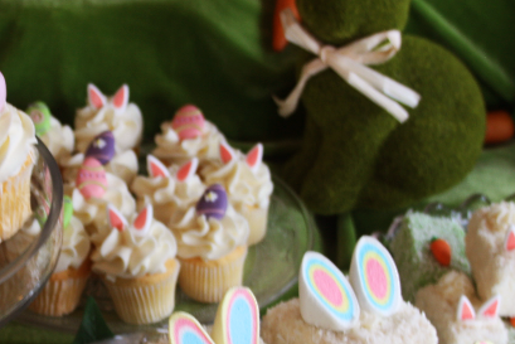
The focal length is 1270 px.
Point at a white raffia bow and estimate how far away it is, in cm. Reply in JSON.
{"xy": [350, 68], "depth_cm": 78.3}
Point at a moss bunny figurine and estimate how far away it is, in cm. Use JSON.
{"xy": [421, 66], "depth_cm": 80.9}
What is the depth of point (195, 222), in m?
0.749
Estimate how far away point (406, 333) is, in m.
0.588
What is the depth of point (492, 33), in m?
0.899
